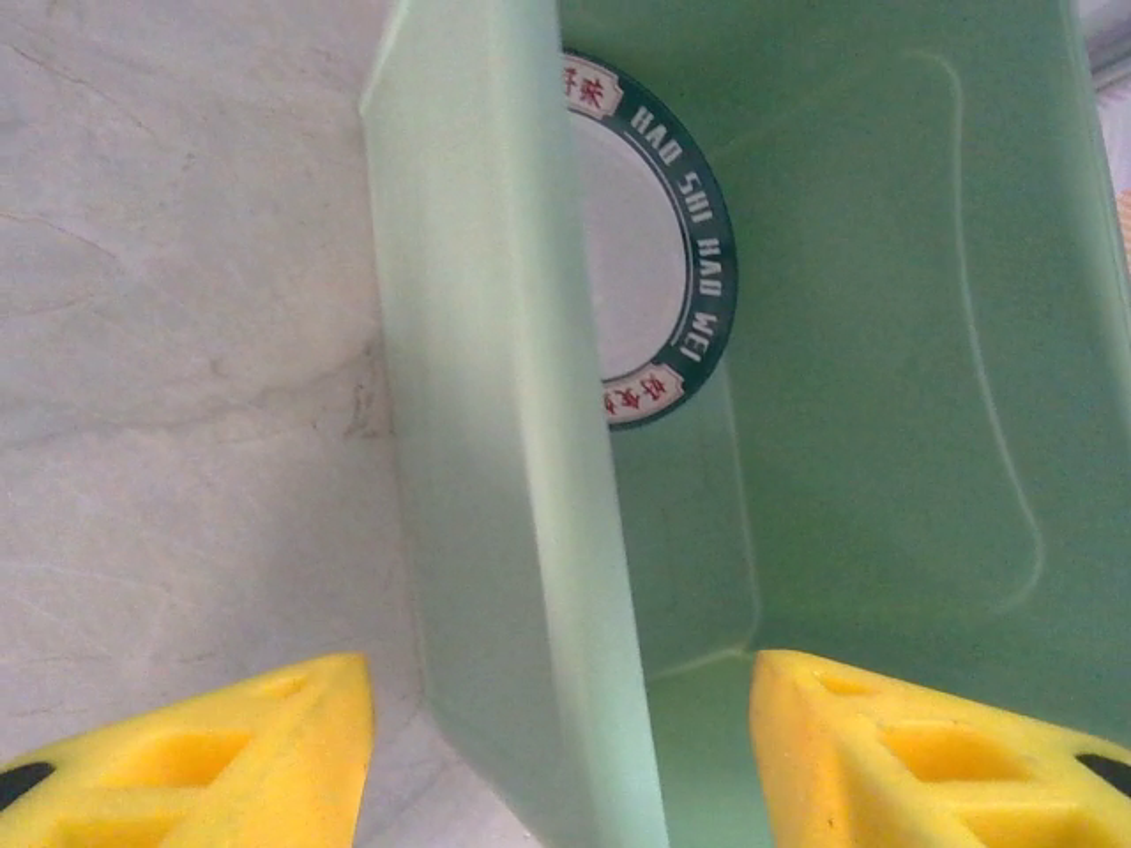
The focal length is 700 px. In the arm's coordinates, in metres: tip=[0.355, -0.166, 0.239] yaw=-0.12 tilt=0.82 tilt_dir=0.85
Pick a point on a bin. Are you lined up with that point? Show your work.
Bin: pixel (889, 493)
Where the gripper would land if lowered straight down: (277, 610)
Error right in the image ≈ 0.257 m
Error up in the image ≈ 0.048 m
Image right, in the arm's axes = (cos(yaw), sin(yaw)) = (cos(-0.12), sin(-0.12)) = (0.993, -0.120)
Image up, in the arm's axes = (-sin(yaw), cos(yaw)) = (0.120, 0.993)
Move = error right · image right + error up · image up = 0.257 · (0.993, -0.120) + 0.048 · (0.120, 0.993) = (0.261, 0.017) m
Target = tip + move = (0.355, -0.166) + (0.261, 0.017) = (0.616, -0.149) m
Distance to move = √(0.261² + 0.017²) = 0.262 m
Lined up (within 0.02 m)? 0.262 ≥ 0.02, so no
